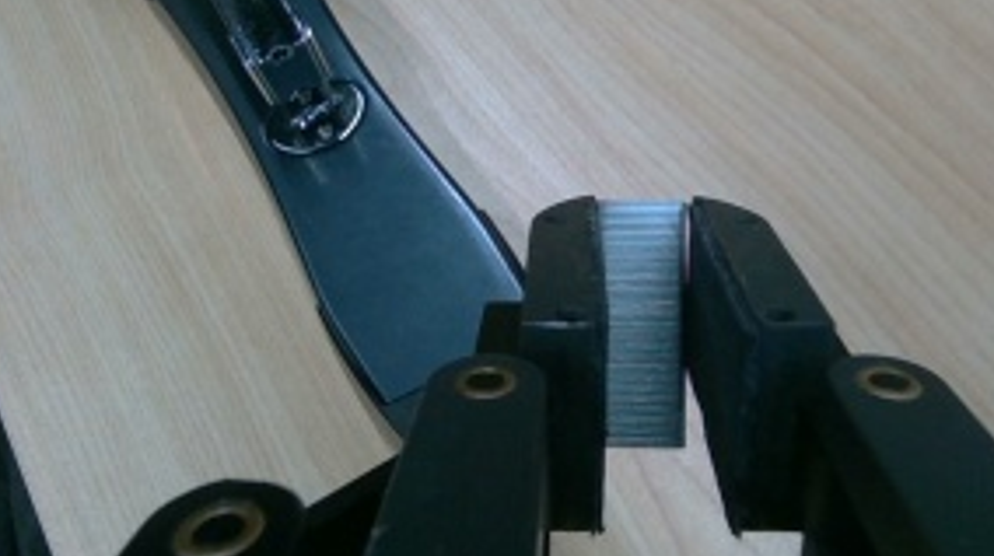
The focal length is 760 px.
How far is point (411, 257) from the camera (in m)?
0.201
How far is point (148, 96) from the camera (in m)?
0.237
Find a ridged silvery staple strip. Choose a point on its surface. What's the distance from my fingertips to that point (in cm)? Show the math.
Where the fingertips would meet: pixel (640, 257), depth ≈ 11.2 cm
Ridged silvery staple strip: pixel (638, 222), depth ≈ 10.9 cm
Ahead = object depth − fingertip depth = 10.9 − 11.2 = -0.3 cm
Right of the fingertips ≈ 0.0 cm
Down from the fingertips ≈ -0.5 cm
Straight-line distance = √(ahead² + right² + down²) = √((-0.3)² + 0.0² + (-0.5)²) = 0.6 cm
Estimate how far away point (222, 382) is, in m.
0.201
